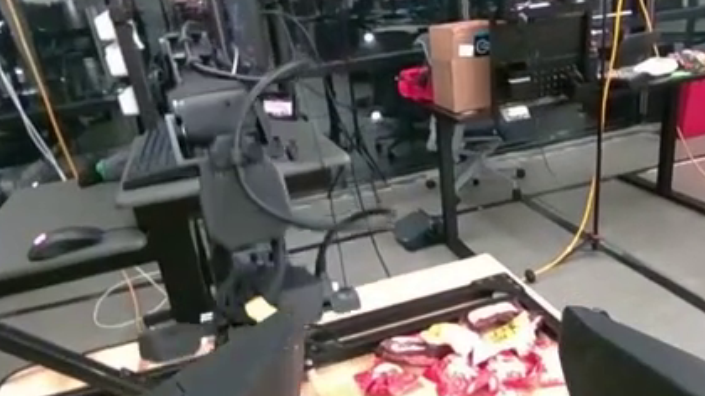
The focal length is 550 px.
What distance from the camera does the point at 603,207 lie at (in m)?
3.103

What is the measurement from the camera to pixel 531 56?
228.2 cm

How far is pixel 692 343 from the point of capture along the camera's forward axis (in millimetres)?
1872

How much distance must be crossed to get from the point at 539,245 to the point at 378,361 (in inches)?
89.36

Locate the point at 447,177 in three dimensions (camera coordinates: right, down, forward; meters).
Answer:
(0.495, -0.106, 2.805)

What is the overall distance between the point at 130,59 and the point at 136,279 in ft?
4.511

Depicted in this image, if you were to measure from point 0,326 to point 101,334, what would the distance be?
2.177m

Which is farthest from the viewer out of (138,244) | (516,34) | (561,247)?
(561,247)

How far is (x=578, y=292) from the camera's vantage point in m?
2.294

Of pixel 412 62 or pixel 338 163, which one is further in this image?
pixel 412 62

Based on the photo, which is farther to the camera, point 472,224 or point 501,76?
point 472,224

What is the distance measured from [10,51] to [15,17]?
0.191 metres

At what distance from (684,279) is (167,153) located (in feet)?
7.141

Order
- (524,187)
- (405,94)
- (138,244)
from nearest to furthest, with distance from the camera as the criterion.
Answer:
1. (138,244)
2. (405,94)
3. (524,187)

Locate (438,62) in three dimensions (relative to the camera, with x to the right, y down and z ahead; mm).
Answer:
(405, -622, 2546)

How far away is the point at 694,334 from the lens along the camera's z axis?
6.273 ft

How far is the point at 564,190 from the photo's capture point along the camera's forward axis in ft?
11.152

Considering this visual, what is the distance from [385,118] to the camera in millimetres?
3802

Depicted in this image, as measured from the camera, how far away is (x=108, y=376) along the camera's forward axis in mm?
643

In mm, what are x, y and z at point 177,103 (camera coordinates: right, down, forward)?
(-139, -75, 450)

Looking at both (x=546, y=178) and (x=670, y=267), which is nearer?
(x=670, y=267)

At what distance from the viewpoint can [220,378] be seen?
73 mm

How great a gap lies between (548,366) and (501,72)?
192.1 cm
